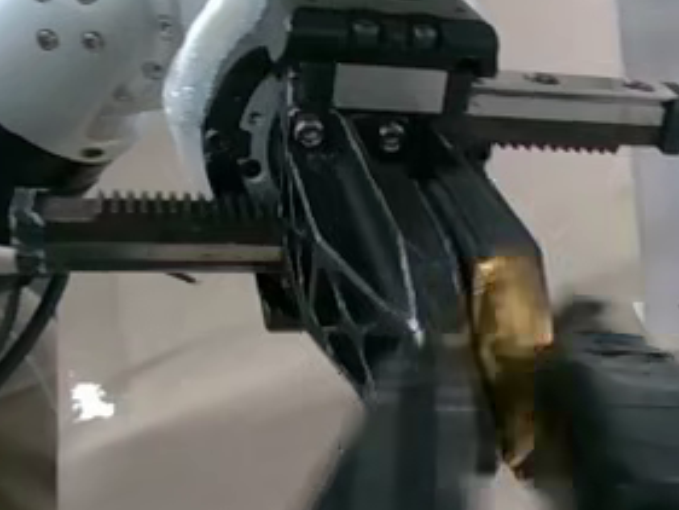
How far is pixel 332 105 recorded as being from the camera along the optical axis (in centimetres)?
15.2

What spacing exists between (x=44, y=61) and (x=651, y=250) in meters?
0.208

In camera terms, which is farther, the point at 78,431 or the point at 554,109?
the point at 78,431

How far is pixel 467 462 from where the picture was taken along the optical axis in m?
0.072

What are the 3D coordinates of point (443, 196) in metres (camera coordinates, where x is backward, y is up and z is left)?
(-0.142, 0.009, -0.016)

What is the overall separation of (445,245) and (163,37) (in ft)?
0.504

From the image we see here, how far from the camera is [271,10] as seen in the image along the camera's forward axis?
16.1 cm

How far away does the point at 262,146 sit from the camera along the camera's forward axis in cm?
17.2

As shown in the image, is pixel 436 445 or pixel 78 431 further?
pixel 78 431

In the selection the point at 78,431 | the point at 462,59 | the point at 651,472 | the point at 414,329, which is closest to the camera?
the point at 651,472

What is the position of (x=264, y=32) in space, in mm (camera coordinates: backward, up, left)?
(-163, 38, 13)

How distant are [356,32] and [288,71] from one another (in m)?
0.012

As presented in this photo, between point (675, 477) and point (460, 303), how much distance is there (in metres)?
0.044

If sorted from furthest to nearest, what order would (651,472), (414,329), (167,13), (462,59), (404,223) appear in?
1. (167,13)
2. (462,59)
3. (404,223)
4. (414,329)
5. (651,472)

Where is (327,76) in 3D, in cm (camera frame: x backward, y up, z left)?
(-15.1, 2.8, 0.2)

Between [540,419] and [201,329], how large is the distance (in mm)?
354

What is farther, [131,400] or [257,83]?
[131,400]

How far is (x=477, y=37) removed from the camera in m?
0.156

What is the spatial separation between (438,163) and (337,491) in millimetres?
91

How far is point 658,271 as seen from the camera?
0.335 m

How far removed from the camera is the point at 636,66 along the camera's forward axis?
0.299m

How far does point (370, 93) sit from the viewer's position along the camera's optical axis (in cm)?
15.4

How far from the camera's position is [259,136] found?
17.3 cm
